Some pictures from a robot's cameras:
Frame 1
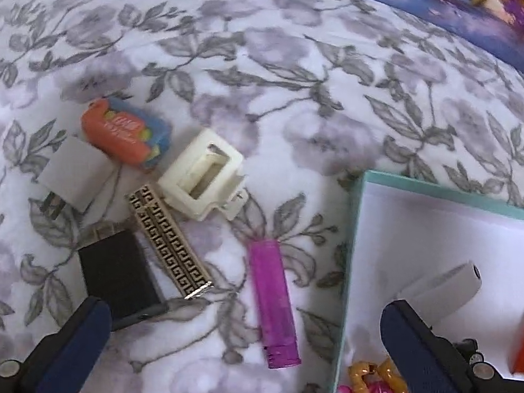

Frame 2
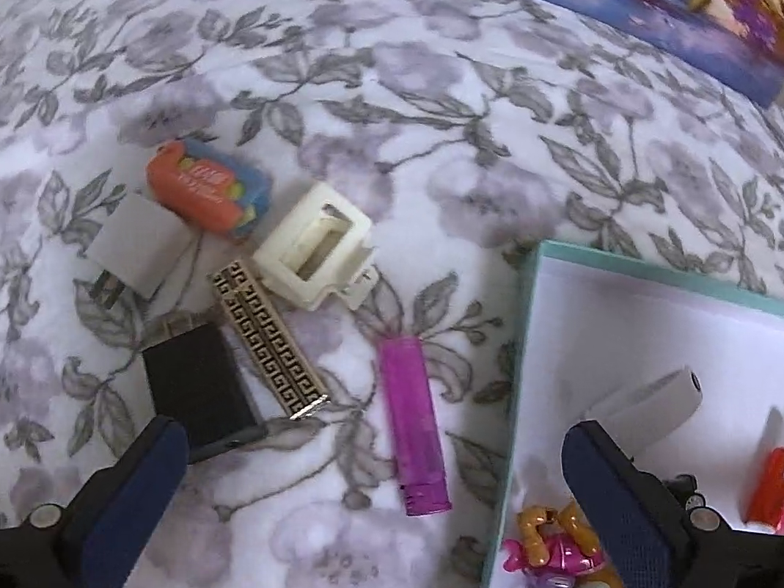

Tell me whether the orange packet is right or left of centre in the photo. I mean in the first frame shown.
Left.
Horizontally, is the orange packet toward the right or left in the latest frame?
Left.
